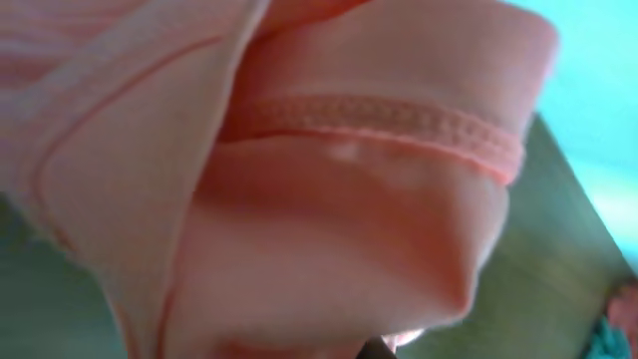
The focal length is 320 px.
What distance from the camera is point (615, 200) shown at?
471 mm

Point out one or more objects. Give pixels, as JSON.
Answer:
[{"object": "pink fabric", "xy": [339, 199]}]

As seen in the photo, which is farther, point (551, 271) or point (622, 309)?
point (622, 309)

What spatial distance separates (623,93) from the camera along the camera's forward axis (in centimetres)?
26.9

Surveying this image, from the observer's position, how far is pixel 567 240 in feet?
1.515

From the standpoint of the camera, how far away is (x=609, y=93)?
0.274 metres

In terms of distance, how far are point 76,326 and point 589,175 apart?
54.6cm

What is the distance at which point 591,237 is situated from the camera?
53.2 cm

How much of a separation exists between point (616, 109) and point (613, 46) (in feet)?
0.296

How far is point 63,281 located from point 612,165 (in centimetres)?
52.1

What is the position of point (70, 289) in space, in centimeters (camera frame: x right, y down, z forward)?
(-9.6, 4.2, 12.3)

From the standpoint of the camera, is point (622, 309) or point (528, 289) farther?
point (622, 309)

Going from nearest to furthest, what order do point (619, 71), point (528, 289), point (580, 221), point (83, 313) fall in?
1. point (83, 313)
2. point (619, 71)
3. point (528, 289)
4. point (580, 221)

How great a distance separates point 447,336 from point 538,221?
192 millimetres

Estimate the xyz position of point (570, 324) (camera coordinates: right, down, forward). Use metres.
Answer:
(0.426, 0.246, 0.545)

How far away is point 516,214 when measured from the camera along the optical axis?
1.135ft

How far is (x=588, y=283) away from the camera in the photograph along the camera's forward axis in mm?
566

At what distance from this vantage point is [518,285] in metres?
0.382
